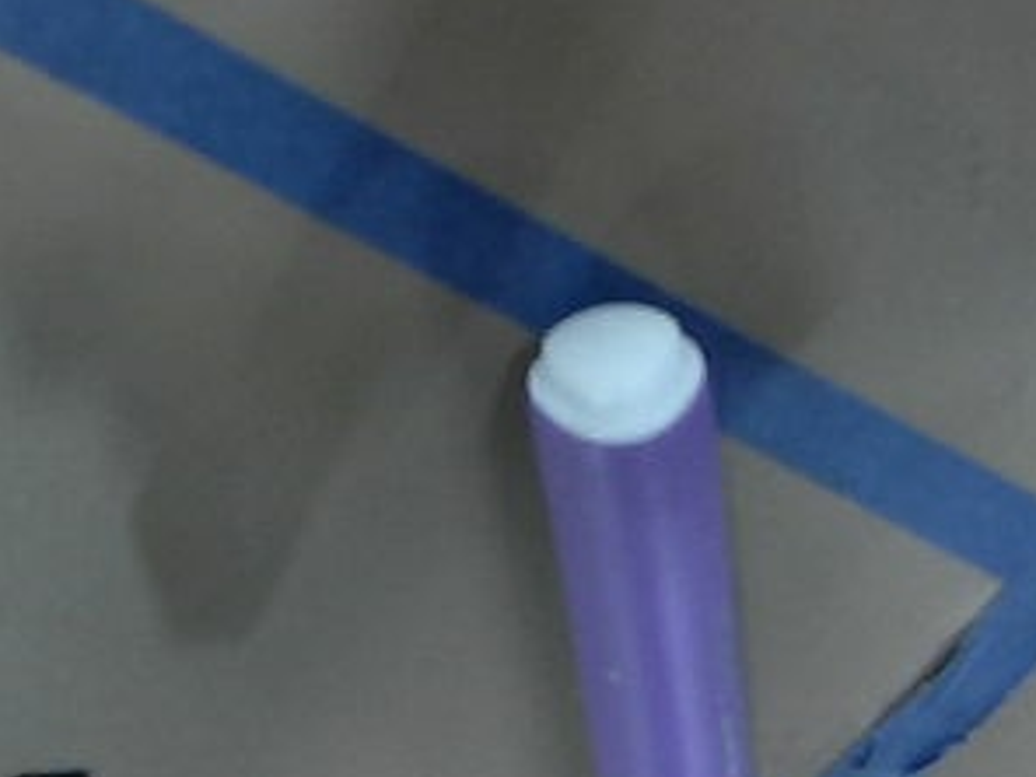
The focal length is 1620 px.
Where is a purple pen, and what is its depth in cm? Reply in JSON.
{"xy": [617, 386], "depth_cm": 13.9}
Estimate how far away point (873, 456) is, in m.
0.158
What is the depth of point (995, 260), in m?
0.148
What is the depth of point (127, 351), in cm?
14.7
